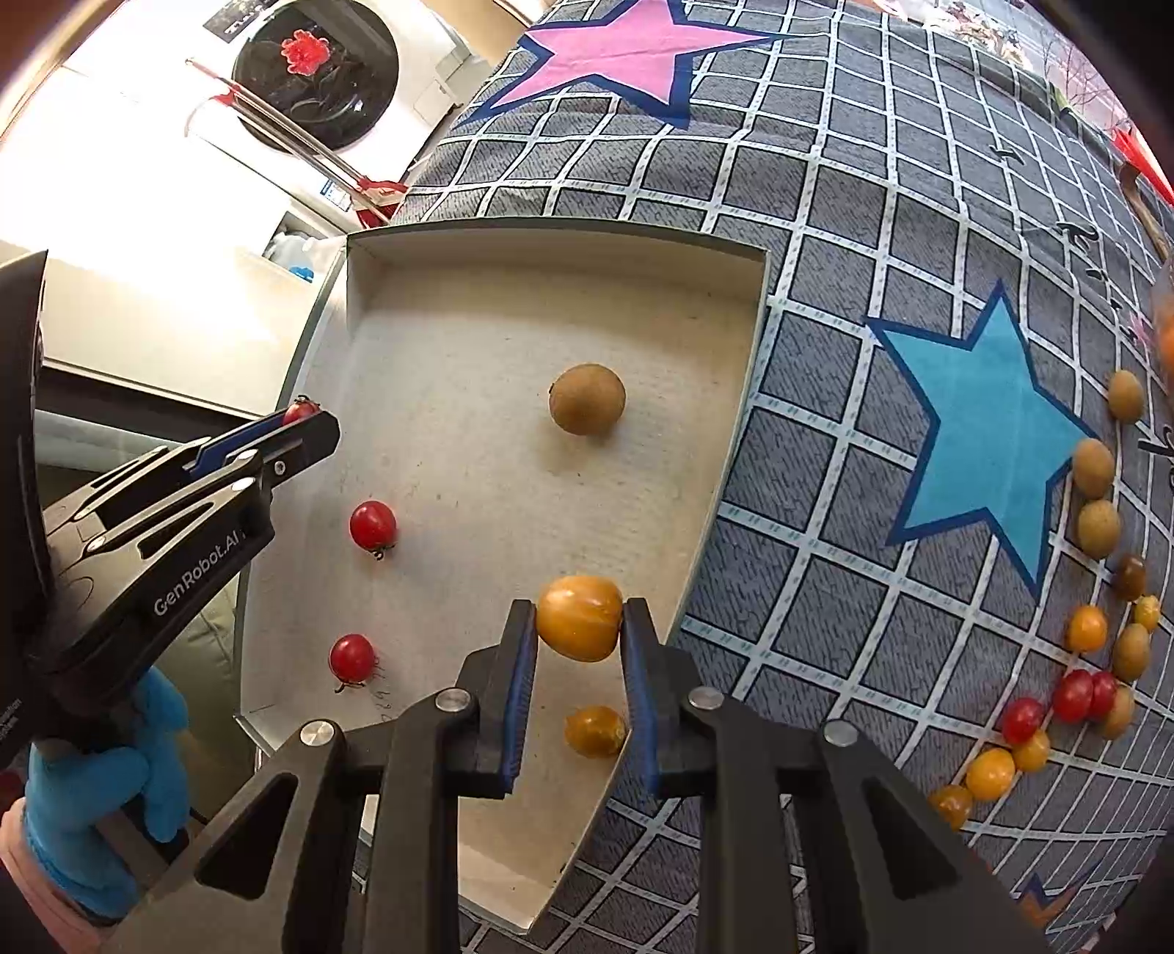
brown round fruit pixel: (588,401)
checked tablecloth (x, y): (844,221)
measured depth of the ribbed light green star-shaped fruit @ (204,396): not in the image
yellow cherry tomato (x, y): (580,618)
